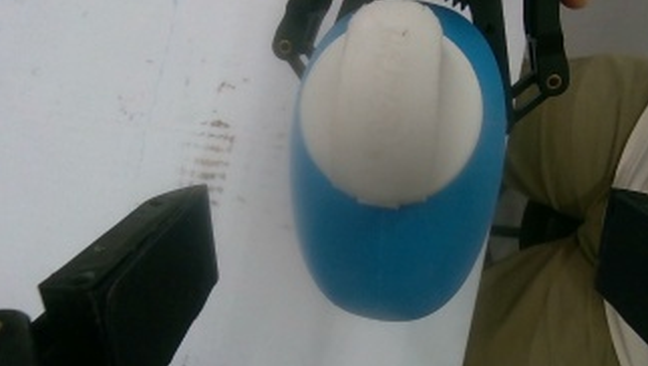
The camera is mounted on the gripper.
* **pixel (125, 232) camera depth (metres):** 0.077
* **depth diff pixel (586, 260) - pixel (192, 135) (metres):** 0.067
* **extra camera distance pixel (113, 91) compared to pixel (459, 194) (metres):** 0.304
* **deeper of pixel (628, 123) and pixel (439, 61):** pixel (628, 123)
* **spatial distance pixel (439, 61) to pixel (125, 232) (metres):** 0.061
